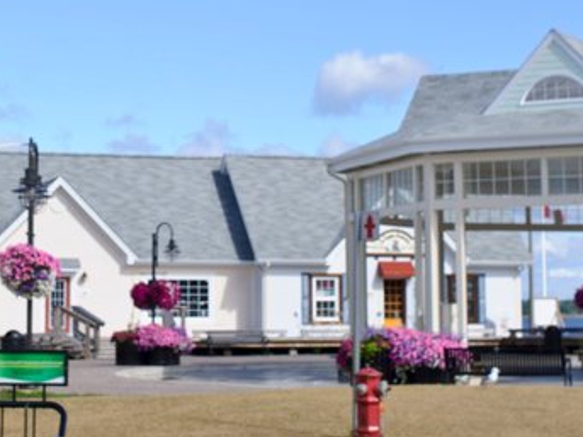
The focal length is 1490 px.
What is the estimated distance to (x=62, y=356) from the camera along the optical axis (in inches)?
528

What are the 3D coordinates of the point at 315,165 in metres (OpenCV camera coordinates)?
(0.83, -1.87, 52.97)

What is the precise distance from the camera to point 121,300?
4601cm

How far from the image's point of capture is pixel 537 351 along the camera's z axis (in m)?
29.4

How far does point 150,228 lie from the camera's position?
48.1 meters

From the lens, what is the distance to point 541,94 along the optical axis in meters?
28.3

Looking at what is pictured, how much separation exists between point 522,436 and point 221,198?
1412 inches

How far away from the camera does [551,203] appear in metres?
25.5

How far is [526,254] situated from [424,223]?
2472 cm

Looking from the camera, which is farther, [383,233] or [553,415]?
[383,233]

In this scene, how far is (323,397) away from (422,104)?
503 inches

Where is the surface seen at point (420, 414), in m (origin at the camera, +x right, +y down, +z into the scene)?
(1.44, 2.19, 17.01)

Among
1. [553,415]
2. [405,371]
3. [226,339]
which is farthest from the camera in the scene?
[226,339]

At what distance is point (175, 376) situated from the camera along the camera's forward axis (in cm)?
2837

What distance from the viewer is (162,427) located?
16.4 m

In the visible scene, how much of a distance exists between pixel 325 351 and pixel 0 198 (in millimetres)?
11392

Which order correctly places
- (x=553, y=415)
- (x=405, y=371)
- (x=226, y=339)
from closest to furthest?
(x=553, y=415) < (x=405, y=371) < (x=226, y=339)

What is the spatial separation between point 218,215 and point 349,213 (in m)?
23.0

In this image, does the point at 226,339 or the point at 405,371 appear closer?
the point at 405,371

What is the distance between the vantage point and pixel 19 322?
44505 mm

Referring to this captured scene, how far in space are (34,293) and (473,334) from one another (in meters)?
19.1

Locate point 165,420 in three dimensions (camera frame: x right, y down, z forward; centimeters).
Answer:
(-143, 229, 1695)

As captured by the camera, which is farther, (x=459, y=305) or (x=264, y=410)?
(x=459, y=305)
